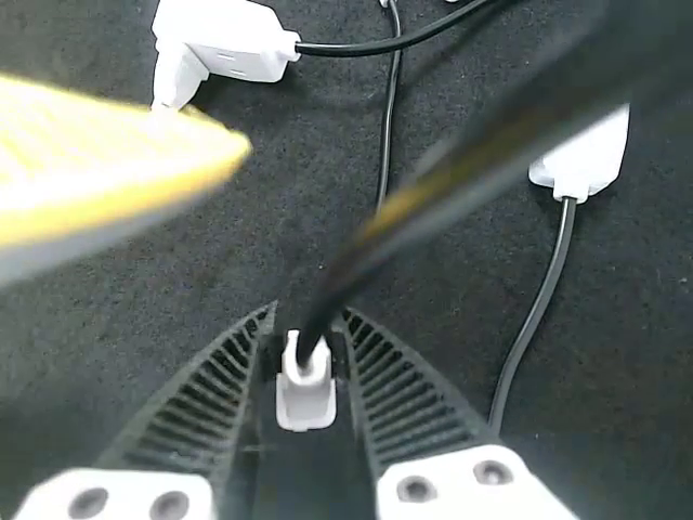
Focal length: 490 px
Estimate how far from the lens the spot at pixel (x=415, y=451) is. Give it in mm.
82 millimetres.

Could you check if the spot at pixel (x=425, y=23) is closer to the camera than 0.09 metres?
No.

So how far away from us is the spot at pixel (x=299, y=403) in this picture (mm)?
121 millimetres.

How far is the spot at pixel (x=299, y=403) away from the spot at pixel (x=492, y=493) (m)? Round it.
0.06 metres.

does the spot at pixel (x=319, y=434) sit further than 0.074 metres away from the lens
Yes.

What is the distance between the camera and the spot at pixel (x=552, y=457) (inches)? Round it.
7 inches.

